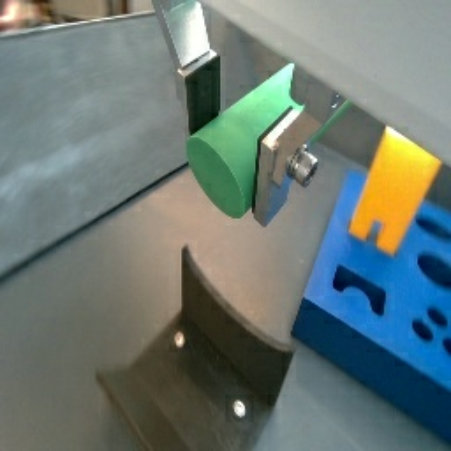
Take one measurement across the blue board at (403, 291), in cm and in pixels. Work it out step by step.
Real span: about 23.5 cm
Edge pixels: (370, 385), (434, 206)
Span in the image = sqrt((434 - 370)^2 + (385 - 206)^2) = 190 px
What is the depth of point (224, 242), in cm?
38.0
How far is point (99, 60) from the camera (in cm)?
41.5
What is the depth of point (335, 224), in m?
0.34
